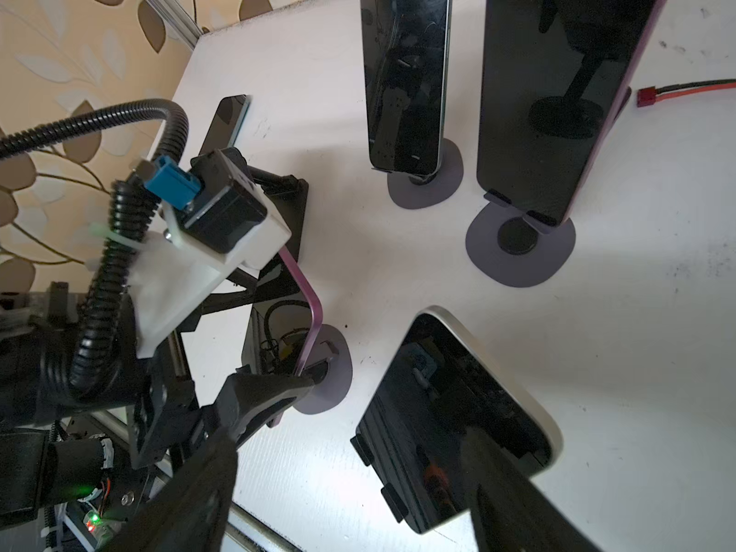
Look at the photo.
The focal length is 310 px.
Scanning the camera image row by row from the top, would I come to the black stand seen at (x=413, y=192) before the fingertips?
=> Yes.
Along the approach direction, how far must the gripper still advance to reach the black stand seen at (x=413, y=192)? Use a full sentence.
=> Looking down the gripper's axis, the fingertips are behind the black stand seen at (x=413, y=192) by 0.277 metres.
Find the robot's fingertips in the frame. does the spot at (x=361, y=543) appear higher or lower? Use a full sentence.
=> In the frame, the spot at (x=361, y=543) appears lower than the robot's fingertips.
